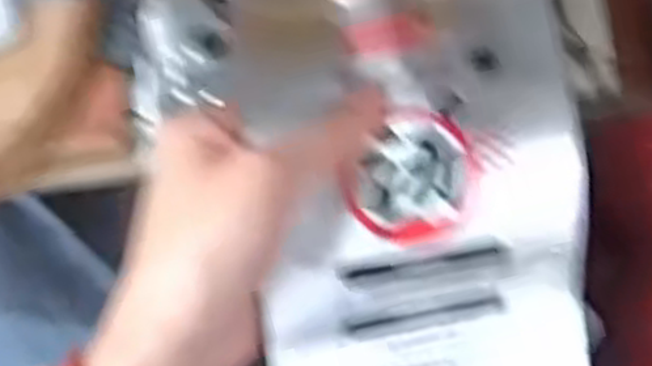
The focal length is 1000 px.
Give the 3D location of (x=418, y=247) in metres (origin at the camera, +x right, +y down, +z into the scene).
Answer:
(0.033, 0.023, 0.352)

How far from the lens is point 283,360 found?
0.347 metres

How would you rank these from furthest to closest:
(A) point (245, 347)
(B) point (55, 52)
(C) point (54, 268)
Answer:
(C) point (54, 268), (B) point (55, 52), (A) point (245, 347)

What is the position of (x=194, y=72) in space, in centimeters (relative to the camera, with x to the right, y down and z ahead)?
(-5.5, -4.6, 41.9)

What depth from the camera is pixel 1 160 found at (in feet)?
1.383

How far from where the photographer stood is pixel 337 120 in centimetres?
35.7

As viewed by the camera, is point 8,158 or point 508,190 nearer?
point 508,190

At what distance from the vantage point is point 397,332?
36.2 centimetres

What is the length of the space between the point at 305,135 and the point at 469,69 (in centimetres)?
6.5

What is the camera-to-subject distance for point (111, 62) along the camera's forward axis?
424mm

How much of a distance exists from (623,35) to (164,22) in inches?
7.85

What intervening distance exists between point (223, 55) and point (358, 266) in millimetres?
110

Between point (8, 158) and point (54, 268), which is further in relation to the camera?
point (54, 268)

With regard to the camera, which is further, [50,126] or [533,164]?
[50,126]

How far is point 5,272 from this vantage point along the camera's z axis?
1.616 ft

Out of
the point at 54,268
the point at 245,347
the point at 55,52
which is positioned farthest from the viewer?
the point at 54,268

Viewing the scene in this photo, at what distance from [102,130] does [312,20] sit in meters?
0.110

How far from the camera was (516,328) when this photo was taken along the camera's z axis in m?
0.372

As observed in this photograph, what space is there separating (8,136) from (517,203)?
21.3cm

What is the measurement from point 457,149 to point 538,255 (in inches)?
2.07

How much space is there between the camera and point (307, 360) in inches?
13.77

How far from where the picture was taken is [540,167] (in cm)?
36.4

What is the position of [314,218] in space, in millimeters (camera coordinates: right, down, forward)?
(-4, 13, 354)
